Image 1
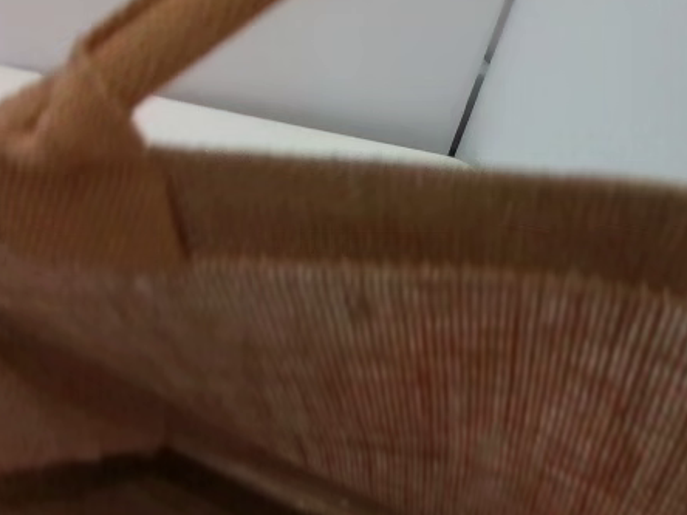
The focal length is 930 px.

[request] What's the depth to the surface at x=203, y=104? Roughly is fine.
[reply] 76 cm.
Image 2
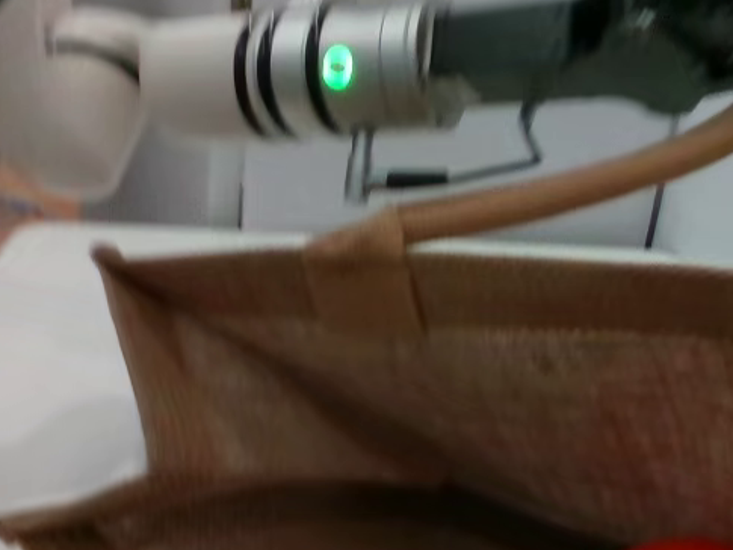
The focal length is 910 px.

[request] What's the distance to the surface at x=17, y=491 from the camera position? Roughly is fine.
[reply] 44 cm.
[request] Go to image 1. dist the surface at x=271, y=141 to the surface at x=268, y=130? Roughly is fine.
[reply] 2 cm.
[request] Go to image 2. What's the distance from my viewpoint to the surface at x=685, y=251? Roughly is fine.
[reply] 83 cm.
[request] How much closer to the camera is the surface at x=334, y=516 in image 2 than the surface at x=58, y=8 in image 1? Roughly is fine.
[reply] 27 cm.
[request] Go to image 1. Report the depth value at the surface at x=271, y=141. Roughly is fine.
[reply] 72 cm.
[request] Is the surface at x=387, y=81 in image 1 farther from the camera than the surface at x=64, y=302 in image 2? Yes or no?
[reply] Yes.
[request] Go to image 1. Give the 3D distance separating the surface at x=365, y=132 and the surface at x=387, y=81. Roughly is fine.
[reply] 5 cm.
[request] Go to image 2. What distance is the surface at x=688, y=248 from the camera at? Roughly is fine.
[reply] 82 cm.
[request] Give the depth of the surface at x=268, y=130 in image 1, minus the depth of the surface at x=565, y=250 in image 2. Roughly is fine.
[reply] -12 cm.
